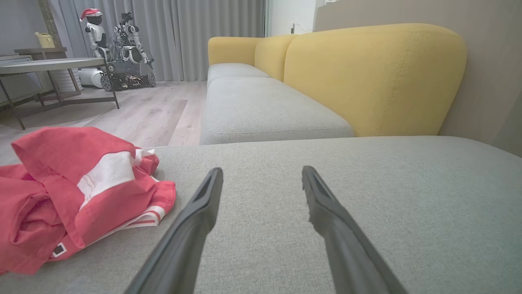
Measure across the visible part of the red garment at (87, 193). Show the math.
Physical size ≈ 13.0 cm
Edges: (87, 127), (87, 245)
Size in the image = 245 - 127 = 118 px
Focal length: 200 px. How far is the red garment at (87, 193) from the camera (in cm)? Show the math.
Distance = focal length · physical size / size in the image = 200 · 13.0 / 118 = 22.0 cm
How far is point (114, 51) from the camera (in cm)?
281.7
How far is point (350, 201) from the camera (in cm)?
29.7
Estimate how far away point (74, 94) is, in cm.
238.1
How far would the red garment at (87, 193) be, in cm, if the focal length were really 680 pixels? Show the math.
Distance = focal length · physical size / size in the image = 680 · 13.0 / 118 = 74.9 cm
